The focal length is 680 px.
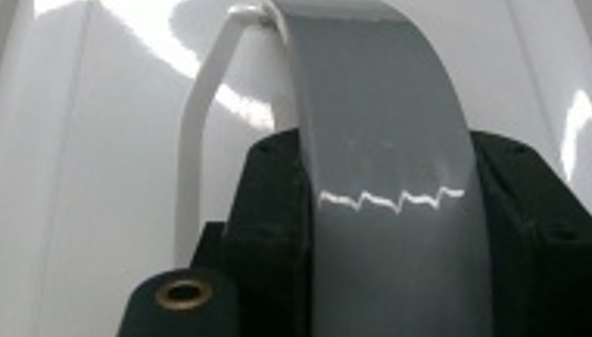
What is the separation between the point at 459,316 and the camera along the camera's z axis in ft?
0.262

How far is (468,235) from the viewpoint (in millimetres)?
83

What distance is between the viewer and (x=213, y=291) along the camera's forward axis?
6.9 cm

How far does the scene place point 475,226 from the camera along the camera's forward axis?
0.083 meters

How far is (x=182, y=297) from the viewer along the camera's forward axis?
0.232 ft

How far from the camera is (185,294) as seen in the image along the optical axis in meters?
0.071
